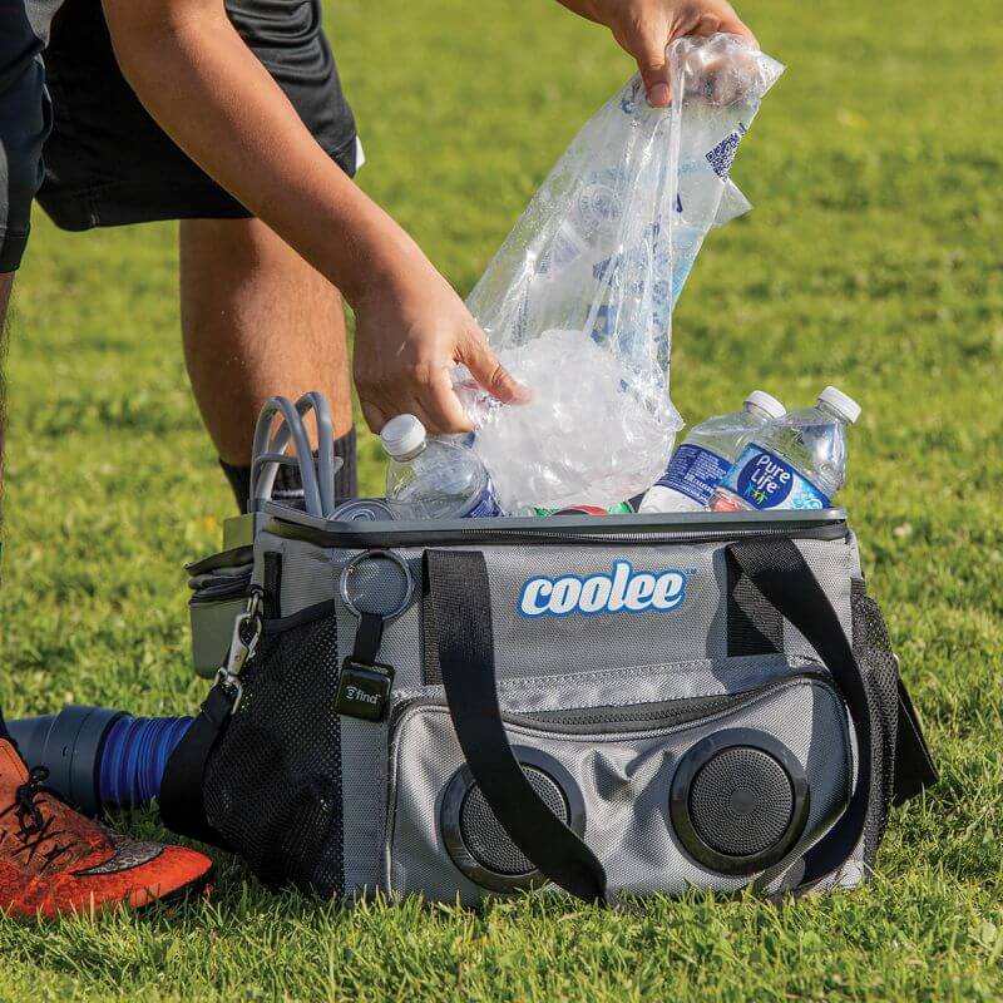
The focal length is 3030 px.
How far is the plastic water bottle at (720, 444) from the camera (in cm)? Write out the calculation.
Opposite edges: (759, 390), (659, 513)
Real span ≈ 24.1 cm
Apparent span = √((759 − 659)² + (513 − 390)²) = 159 px
Distance from the camera = focal length × real span / apparent span = 3030 × 24.1 / 159 = 459.3 cm
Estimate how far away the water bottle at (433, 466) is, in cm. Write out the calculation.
Opposite edges: (387, 497), (496, 497)
Real span ≈ 15.8 cm
Apparent span = 496 − 387 = 109 px
Distance from the camera = focal length × real span / apparent span = 3030 × 15.8 / 109 = 439.2 cm
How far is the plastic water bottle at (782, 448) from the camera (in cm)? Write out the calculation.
Opposite edges: (710, 509), (859, 406)
Real span ≈ 28.5 cm
Apparent span = √((859 − 710)² + (509 − 406)²) = 181 px
Distance from the camera = focal length × real span / apparent span = 3030 × 28.5 / 181 = 477.1 cm
